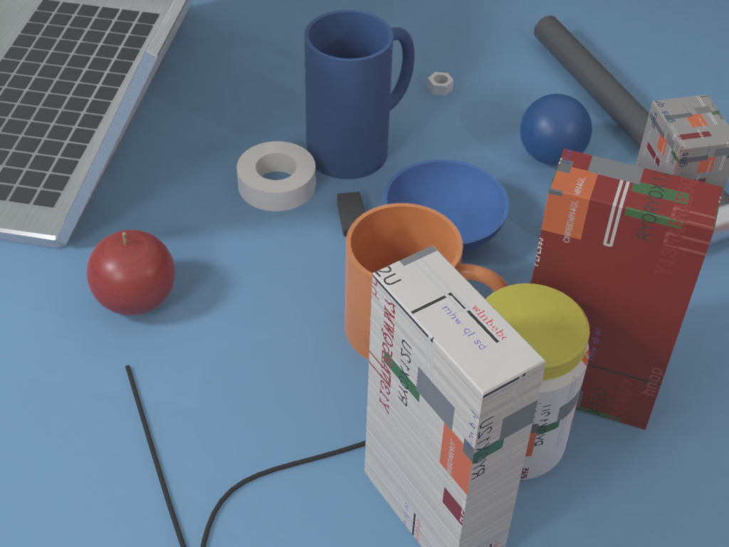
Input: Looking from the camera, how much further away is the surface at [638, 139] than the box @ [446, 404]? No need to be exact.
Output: 35 cm.
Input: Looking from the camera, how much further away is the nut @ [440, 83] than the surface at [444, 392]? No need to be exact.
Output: 41 cm.
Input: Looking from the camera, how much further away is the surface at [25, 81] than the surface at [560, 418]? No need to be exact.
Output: 29 cm.
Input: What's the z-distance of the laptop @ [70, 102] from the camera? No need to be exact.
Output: 92 cm.
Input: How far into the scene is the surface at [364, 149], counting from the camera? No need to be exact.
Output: 87 cm.
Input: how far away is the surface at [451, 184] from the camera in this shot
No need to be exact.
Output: 87 cm.
